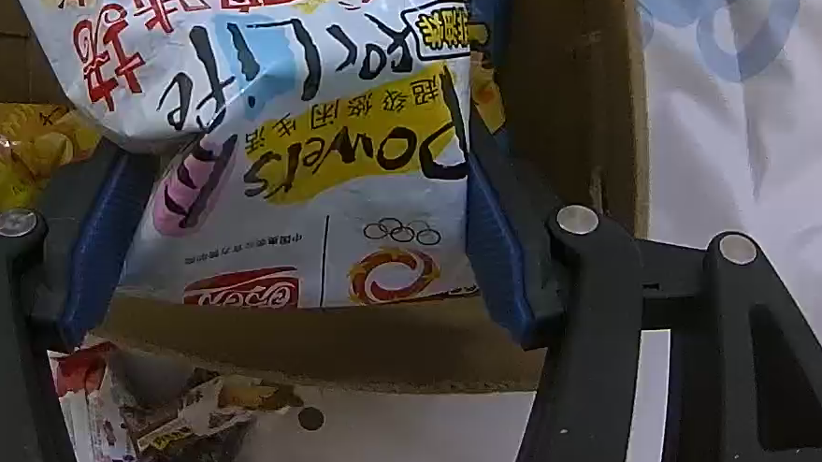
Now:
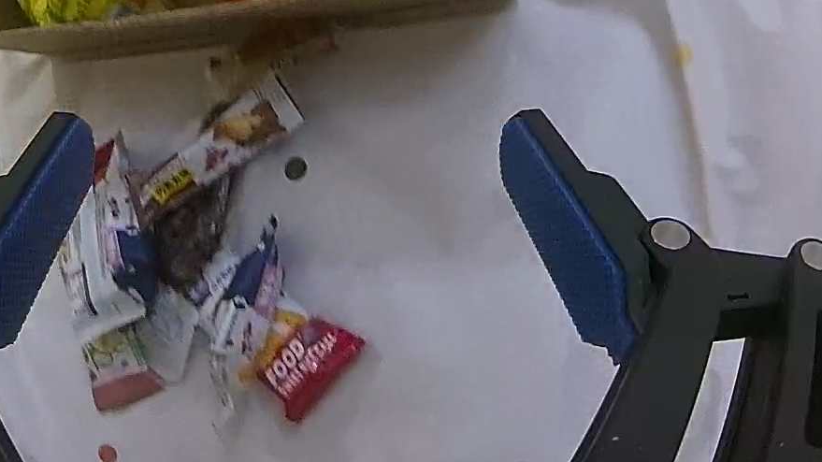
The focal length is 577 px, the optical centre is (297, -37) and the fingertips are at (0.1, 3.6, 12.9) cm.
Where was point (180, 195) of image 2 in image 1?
[180, 443]
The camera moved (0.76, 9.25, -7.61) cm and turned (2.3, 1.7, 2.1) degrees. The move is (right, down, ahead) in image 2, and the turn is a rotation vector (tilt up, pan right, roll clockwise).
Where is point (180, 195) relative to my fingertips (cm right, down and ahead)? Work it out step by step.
Match in image 1: (180, 443)
Lens distortion: too large to triangulate
Depth by eye: about 22.7 cm
Right of the camera: about -5.0 cm
Down from the camera: about 9.9 cm
Offset = (right, down, depth) - fingertips = (-5.0, 9.9, 22.7) - (0.1, 3.6, 12.9) = (-5.1, 6.3, 9.8) cm
Would the fingertips close on that exact spot? no
